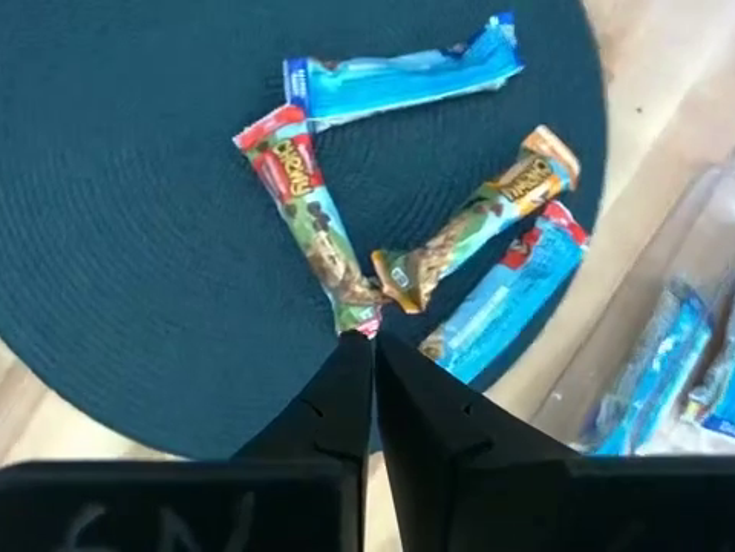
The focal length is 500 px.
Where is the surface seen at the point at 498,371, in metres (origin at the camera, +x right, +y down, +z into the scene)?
(0.076, 0.056, 0.296)

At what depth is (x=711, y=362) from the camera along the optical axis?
314 mm

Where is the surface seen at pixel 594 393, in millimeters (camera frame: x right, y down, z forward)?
(135, 70, 306)

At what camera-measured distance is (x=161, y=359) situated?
0.266 meters

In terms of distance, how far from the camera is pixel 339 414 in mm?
68

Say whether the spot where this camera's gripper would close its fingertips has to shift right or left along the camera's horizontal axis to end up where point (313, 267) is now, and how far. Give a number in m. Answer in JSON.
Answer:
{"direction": "left", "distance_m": 0.032}

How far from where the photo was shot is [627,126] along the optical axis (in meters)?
0.311

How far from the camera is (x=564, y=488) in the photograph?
1.54 inches

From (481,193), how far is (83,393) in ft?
0.793

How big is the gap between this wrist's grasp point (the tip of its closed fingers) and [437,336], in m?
0.170

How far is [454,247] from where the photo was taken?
264 millimetres

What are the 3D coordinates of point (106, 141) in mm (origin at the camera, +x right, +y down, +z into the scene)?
(-143, -74, 263)

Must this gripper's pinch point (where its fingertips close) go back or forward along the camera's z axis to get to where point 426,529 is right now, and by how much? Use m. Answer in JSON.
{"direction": "back", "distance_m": 0.037}

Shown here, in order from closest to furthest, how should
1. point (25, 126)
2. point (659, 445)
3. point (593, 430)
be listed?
point (25, 126) < point (593, 430) < point (659, 445)

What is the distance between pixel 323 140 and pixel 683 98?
0.736 feet

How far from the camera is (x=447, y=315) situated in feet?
0.951

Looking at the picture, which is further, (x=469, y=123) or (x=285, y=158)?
(x=469, y=123)

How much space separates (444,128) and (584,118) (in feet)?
0.279

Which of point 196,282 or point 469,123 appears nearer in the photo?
point 196,282

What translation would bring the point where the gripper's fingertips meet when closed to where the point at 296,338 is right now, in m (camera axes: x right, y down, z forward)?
(-0.043, 0.017, 0.168)

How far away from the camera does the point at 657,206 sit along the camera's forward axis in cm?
31.4

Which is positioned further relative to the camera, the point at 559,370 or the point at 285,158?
the point at 559,370

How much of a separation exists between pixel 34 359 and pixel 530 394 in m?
0.280

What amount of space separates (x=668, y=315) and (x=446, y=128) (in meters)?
0.168

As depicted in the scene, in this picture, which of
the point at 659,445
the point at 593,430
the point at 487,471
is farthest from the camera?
the point at 659,445

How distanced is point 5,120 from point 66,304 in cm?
10.5

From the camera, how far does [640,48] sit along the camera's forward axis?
31.2 centimetres
